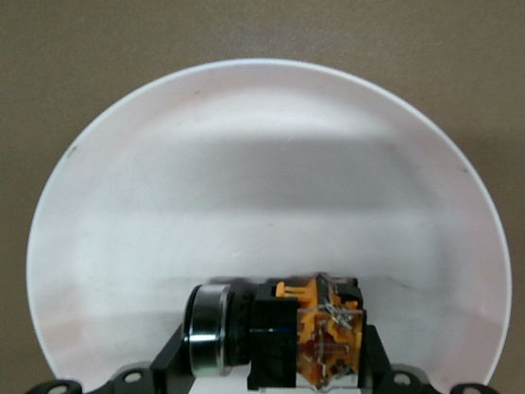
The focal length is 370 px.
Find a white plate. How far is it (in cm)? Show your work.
Pixel: (257, 166)
Endpoints: (33, 224), (501, 226)
Apparent size = sqrt((501 - 33)^2 + (226 - 224)^2) = 468 px
Physical size ≈ 17.2 cm
Distance from the camera = focal length * physical size / apparent size = 370 * 17.2 / 468 = 13.6 cm
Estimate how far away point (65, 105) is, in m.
0.143
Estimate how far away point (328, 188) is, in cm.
14.6
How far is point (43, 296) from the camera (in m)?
0.145
